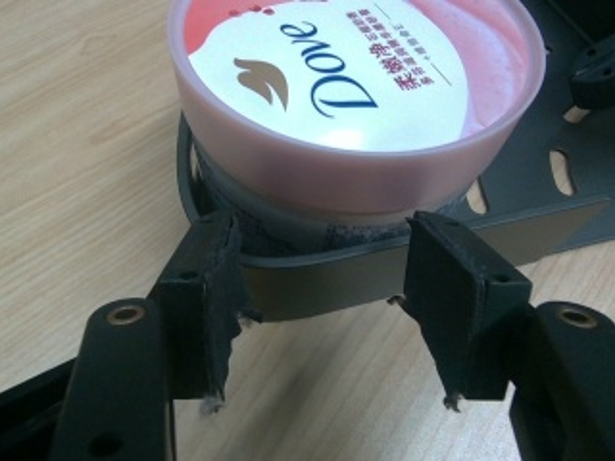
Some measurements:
From the jar at <354, 81> to the surface at <108, 214> it is 110 millimetres.
From the look of it, the jar at <354, 81> is 96 millimetres from the camera.
The direct distance between the surface at <79, 315> and the surface at <139, 233> works out to 35 millimetres.
